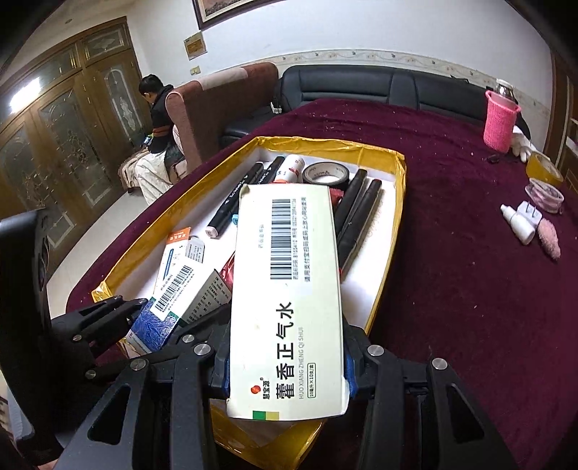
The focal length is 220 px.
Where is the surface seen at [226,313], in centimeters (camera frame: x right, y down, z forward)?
(-3.9, 4.2, 13.9)

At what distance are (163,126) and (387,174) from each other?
1590mm

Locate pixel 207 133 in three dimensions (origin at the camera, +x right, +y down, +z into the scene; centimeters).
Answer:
(-49.1, -72.4, 119.6)

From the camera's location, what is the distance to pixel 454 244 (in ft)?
0.59

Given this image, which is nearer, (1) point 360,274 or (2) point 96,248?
(1) point 360,274

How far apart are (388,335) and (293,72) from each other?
5.782 feet

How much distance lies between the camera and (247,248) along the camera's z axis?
9.0cm

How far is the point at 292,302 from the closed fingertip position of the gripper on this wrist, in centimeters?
5.0

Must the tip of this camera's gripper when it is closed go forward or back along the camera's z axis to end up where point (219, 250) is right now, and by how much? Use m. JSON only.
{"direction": "forward", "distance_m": 0.090}

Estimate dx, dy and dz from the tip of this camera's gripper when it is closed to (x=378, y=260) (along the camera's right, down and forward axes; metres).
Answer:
(0.079, -0.027, 0.050)

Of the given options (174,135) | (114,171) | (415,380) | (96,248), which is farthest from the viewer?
(114,171)

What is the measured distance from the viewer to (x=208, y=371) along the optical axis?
69 millimetres

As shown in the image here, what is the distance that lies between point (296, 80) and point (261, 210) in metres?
1.68

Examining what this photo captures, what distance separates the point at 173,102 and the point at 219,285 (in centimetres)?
134.7

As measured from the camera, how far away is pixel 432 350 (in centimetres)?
12.4

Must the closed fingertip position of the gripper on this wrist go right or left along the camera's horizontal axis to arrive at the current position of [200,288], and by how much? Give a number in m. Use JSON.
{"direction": "left", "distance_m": 0.052}

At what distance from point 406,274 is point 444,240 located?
67mm

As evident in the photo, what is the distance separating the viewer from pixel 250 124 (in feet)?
4.09

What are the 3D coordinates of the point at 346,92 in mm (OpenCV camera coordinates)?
(405, -1037, 1161)

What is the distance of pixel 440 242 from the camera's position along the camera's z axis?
0.18 metres

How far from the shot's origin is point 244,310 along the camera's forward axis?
0.08 meters

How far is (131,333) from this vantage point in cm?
11.0

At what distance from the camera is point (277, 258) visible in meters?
0.09

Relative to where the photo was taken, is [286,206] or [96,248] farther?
[96,248]

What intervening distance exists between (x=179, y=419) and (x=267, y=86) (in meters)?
1.91

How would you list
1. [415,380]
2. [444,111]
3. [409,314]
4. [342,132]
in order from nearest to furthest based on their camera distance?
1. [415,380]
2. [409,314]
3. [342,132]
4. [444,111]

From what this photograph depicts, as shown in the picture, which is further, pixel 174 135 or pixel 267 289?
pixel 174 135
